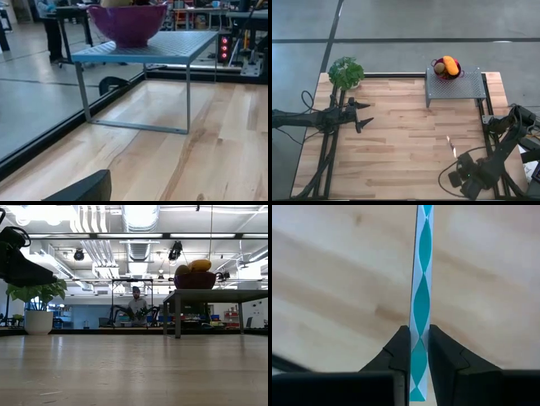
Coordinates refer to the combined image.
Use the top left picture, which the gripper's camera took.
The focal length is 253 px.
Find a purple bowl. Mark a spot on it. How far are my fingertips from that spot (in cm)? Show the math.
Where the fingertips would meet: at (194, 181), depth ≈ 11.0 cm
Purple bowl: at (128, 23), depth ≈ 52.5 cm
Ahead = object depth − fingertip depth = 52.5 − 11.0 = 41.5 cm
Right of the fingertips ≈ -9.9 cm
Down from the fingertips ≈ -25.7 cm
Total distance = √(ahead² + right² + down²) = √(41.5² + (-9.9)² + (-25.7)²) = 49.8 cm
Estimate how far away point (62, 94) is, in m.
2.469
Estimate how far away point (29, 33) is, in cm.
450.3
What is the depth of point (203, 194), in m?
0.401
